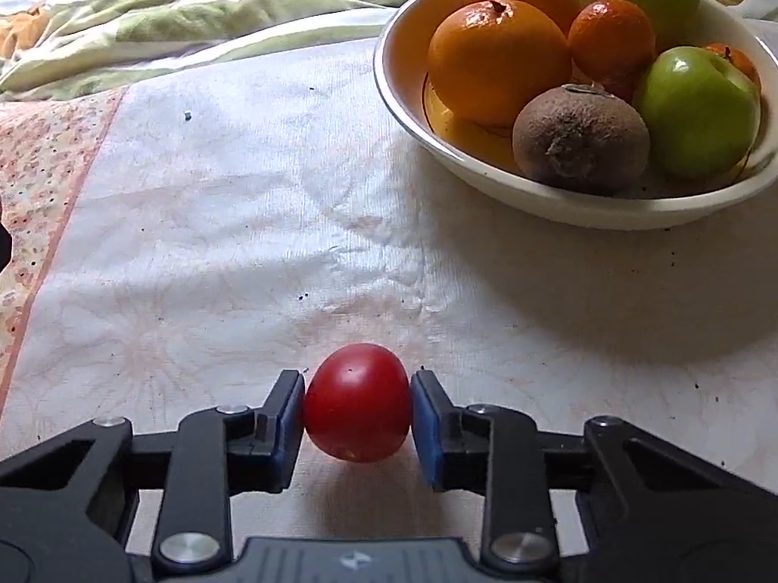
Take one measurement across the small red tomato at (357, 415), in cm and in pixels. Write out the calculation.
Physical size ≈ 3.0 cm
Edge pixels: (357, 344), (357, 462)
Size in the image = 462 - 344 = 118 px
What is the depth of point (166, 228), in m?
0.246
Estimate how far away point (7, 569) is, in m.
0.046
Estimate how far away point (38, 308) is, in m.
0.230
